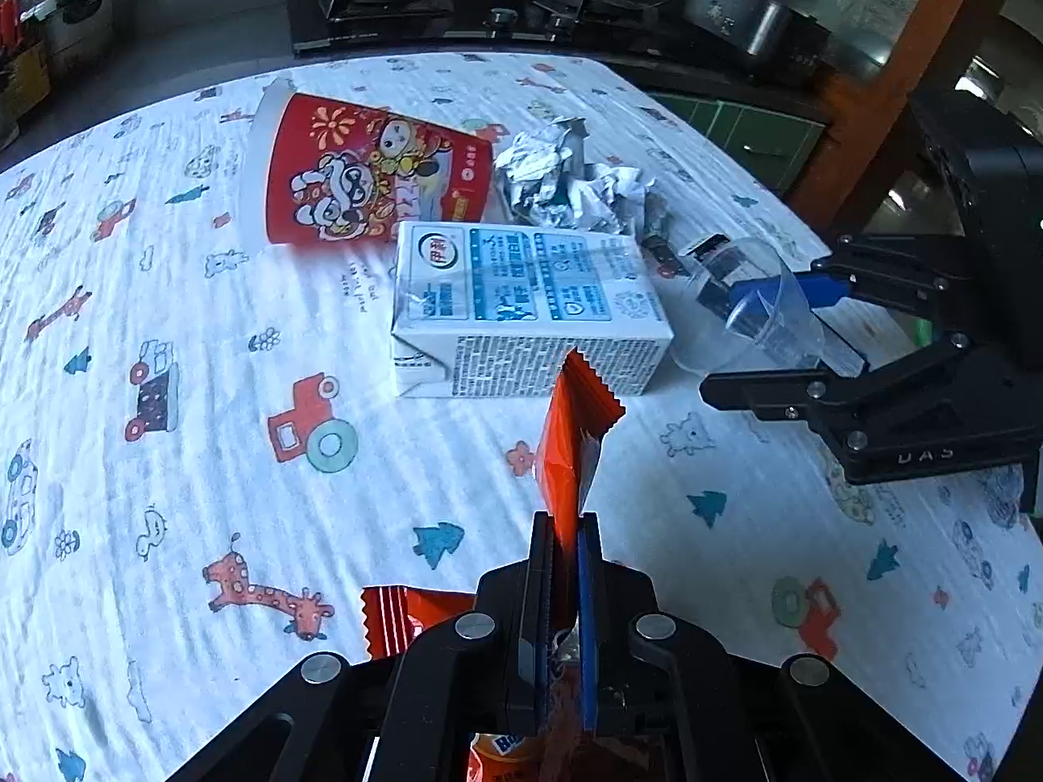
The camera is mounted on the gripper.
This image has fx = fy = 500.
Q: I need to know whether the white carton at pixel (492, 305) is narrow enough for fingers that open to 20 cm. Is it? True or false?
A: true
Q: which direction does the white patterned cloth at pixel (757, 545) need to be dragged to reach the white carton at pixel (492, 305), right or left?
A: left
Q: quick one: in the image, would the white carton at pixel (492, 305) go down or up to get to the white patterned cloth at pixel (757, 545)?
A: down
